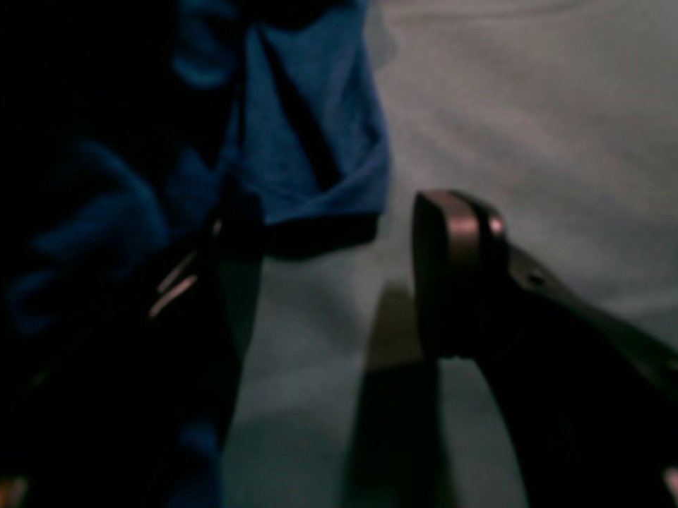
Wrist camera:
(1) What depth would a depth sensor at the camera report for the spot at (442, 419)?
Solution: 107 millimeters
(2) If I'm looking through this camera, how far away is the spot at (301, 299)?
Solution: 120 millimeters
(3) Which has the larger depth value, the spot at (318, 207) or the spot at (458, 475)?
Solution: the spot at (318, 207)
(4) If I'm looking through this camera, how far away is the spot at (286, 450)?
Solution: 109 millimeters
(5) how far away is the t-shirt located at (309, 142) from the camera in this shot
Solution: 136 millimeters
